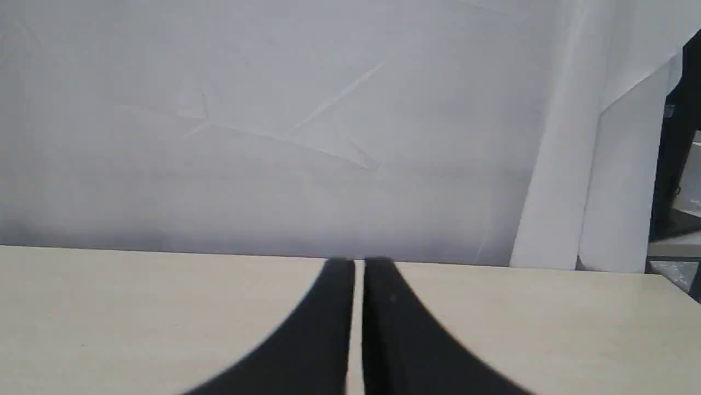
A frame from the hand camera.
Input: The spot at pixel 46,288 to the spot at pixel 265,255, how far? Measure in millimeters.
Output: around 267 millimeters
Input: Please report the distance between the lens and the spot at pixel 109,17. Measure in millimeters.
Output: around 638 millimeters
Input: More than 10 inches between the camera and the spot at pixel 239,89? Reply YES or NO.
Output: YES
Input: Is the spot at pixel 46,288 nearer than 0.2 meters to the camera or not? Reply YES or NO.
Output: NO
